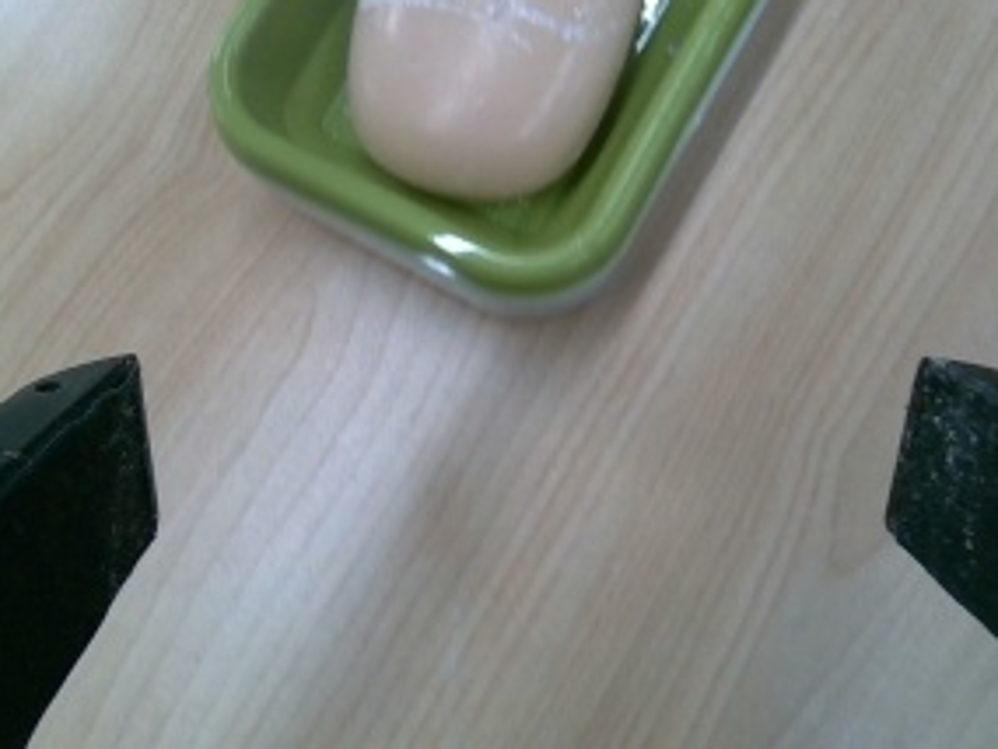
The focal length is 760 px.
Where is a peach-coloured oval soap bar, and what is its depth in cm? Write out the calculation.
Position in the image: (495, 29)
Edge pixels: (351, 75), (618, 75)
Apparent size = 618 − 351 = 267 px
Actual size ≈ 5.3 cm
Distance from the camera = focal length × actual size ÷ apparent size = 760 × 5.3 ÷ 267 = 15.1 cm
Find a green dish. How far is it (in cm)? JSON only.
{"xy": [527, 253], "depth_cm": 14.2}
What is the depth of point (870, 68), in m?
0.171
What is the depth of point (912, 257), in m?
0.165
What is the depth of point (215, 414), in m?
0.184
